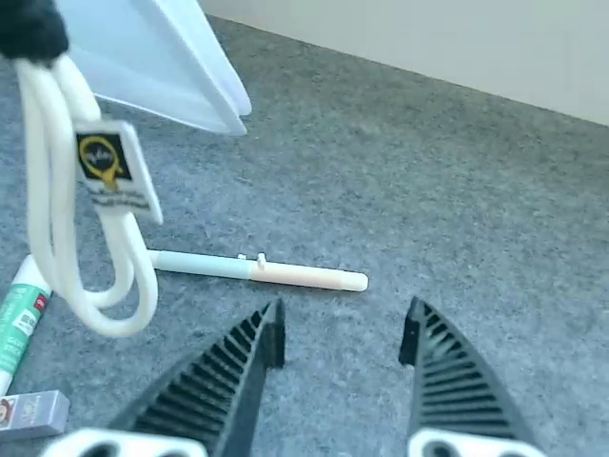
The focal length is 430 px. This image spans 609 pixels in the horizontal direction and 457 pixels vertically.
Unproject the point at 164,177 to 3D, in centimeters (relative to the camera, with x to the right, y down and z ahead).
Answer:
(-11.3, -3.8, 31.7)

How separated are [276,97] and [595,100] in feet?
0.983

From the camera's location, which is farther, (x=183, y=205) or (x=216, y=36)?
(x=216, y=36)

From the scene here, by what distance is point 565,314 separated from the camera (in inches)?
10.46

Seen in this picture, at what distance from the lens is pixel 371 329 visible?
0.248m

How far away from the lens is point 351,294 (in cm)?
26.3

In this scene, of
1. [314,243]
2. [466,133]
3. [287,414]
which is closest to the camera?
[287,414]

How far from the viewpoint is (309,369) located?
229 millimetres

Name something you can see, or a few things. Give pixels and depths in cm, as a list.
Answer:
- pale blue-and-peach pen (258, 271): 26.0 cm

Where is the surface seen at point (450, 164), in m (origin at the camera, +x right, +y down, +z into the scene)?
(0.110, -0.053, 0.354)

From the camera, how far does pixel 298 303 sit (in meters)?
0.255

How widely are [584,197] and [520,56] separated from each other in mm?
151

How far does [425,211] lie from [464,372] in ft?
0.754

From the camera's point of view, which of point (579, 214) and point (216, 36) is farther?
point (216, 36)

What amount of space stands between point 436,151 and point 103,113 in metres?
0.284

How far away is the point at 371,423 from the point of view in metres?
0.213

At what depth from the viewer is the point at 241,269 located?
260mm

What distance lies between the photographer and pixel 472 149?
0.371 m
